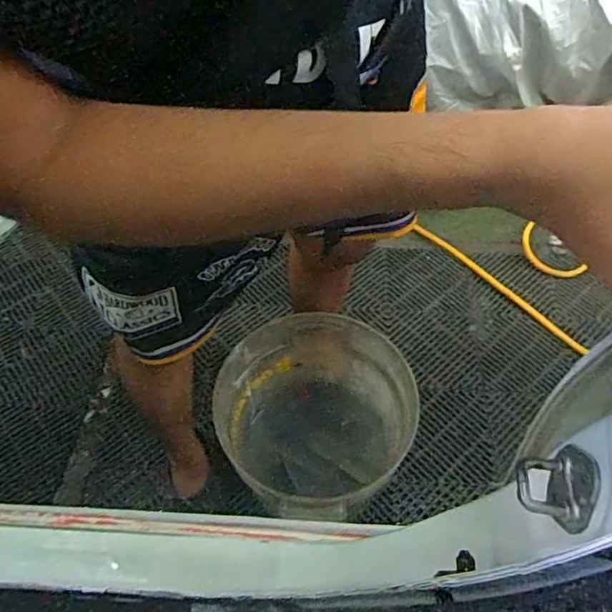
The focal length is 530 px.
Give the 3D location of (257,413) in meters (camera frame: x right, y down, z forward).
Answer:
(-0.091, 0.201, 0.986)

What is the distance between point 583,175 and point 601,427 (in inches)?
6.19

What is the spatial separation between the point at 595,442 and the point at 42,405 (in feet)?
3.515

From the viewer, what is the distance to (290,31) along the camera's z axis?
0.355 m

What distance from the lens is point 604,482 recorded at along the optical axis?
0.931 ft

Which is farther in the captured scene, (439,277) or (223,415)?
(439,277)

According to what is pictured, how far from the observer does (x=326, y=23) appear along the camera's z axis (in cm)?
37.4

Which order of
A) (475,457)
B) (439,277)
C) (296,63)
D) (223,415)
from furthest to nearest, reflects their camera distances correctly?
(439,277) → (475,457) → (223,415) → (296,63)

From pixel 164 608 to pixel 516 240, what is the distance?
113.9 centimetres

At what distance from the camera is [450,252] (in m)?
1.319

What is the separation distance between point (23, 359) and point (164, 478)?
1.443ft

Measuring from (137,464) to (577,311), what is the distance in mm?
1004

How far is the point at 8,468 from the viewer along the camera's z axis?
996 mm

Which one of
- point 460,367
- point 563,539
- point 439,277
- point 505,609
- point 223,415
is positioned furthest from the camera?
point 439,277

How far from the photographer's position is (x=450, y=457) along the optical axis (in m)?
1.027

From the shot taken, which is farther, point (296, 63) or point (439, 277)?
point (439, 277)

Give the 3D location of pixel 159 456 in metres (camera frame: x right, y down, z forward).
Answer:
(-0.276, 0.284, 0.999)

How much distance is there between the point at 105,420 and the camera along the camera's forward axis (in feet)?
3.516

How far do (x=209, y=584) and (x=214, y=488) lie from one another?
0.342 m

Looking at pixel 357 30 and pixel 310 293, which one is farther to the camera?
pixel 310 293

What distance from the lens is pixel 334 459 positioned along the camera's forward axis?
0.982m

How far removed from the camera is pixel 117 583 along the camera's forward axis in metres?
0.616

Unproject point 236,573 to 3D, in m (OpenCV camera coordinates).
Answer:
(-0.083, 0.318, 0.627)
